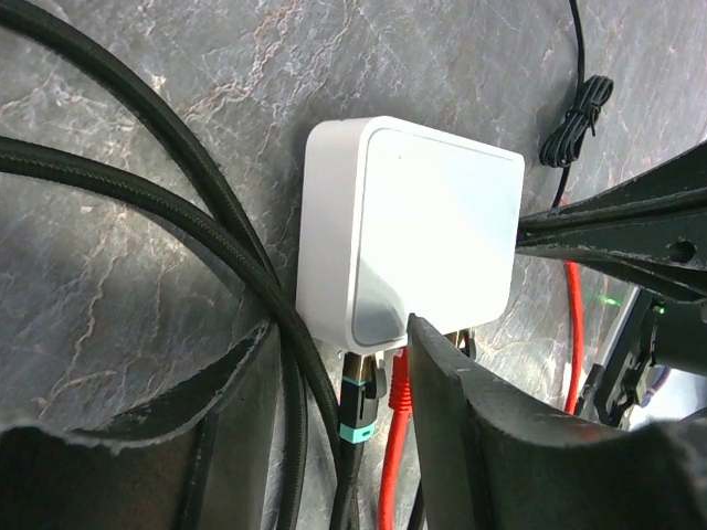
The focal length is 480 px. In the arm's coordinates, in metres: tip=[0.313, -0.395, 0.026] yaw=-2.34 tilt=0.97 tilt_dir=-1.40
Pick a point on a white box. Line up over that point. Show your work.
White box: at (426, 220)
Going straight down, the gripper lands at: (343, 325)
Error right in the image: about 0.025 m
Error up in the image: about 0.033 m
Image right, in the arm's axes = (cos(yaw), sin(yaw)) = (cos(-2.34), sin(-2.34)) = (-0.696, -0.718)
Image up, in the arm's axes = (-sin(yaw), cos(yaw)) = (0.718, -0.696)
Move = error right * image right + error up * image up = 0.025 * (-0.696, -0.718) + 0.033 * (0.718, -0.696) = (0.006, -0.041) m
New position = tip + move = (0.313, -0.395) + (0.006, -0.041) = (0.319, -0.436) m
Distance to move = sqrt(0.006^2 + (-0.041)^2) = 0.041 m
Lined up to begin with (within 0.02 m)? 0.041 >= 0.02, so no
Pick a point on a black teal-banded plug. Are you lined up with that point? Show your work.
Black teal-banded plug: at (361, 402)
Going straight down, the gripper lands at: (343, 325)
Error right in the image: about 0.004 m
Error up in the image: about -0.026 m
Image right, in the arm's axes = (cos(yaw), sin(yaw)) = (cos(-2.34), sin(-2.34)) = (-0.696, -0.718)
Image up, in the arm's axes = (-sin(yaw), cos(yaw)) = (0.718, -0.696)
Move = error right * image right + error up * image up = 0.004 * (-0.696, -0.718) + (-0.026) * (0.718, -0.696) = (-0.021, 0.015) m
New position = tip + move = (0.313, -0.395) + (-0.021, 0.015) = (0.292, -0.380) m
Distance to move = sqrt((-0.021)^2 + 0.015^2) = 0.026 m
Lined up (within 0.02 m)? 0.026 >= 0.02, so no
